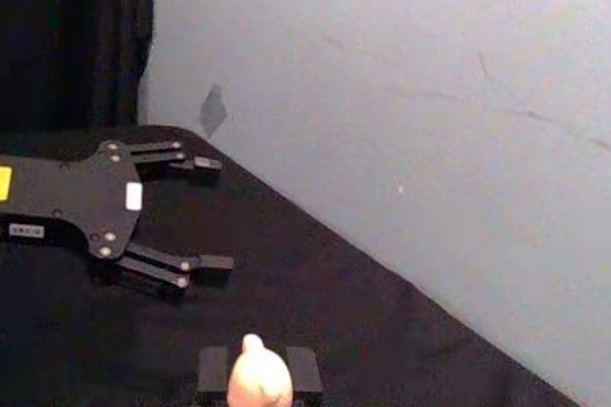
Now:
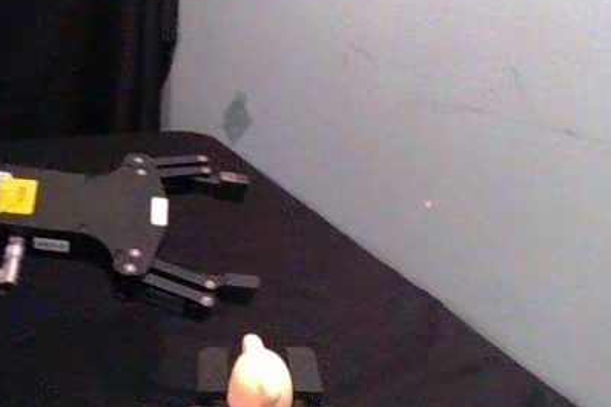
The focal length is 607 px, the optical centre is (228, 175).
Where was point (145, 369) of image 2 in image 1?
[122, 355]
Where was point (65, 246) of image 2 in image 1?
[40, 232]
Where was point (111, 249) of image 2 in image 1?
[86, 234]
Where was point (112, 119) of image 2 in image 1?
[89, 113]
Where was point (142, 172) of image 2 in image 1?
[116, 159]
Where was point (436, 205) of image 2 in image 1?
[408, 190]
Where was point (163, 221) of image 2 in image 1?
[138, 206]
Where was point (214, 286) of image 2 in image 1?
[189, 268]
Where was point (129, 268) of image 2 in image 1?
[105, 251]
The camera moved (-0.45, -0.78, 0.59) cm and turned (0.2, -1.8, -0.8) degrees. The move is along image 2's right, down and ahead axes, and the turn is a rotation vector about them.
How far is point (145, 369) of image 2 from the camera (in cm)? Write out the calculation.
Same point in image 1: (122, 355)
Lens distortion: small
Without the rotation = (122, 355) rotated by (-0.2, 1.8, 0.8) degrees = (139, 355)
Parallax in y = 355 − 369 = -14 px
Pixels from centre = 355 − 175 = 180 px
Depth = (focal length × move down − pixels from centre × move ahead) / parallax = (607 × (-0.78) − 180 × 0.59) / (-14) = (-473.46 − 106.2) / (-14) = -579.66 / (-14) = 41.4 cm
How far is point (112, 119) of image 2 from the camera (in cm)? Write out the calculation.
Same point in image 1: (89, 113)
Lens distortion: small
Without the rotation = (89, 113) rotated by (-0.2, 1.8, 0.8) degrees = (110, 114)
Parallax in y = 114 − 119 = -5 px, too small to triangulate
Estimated depth ≈ 97.0 cm
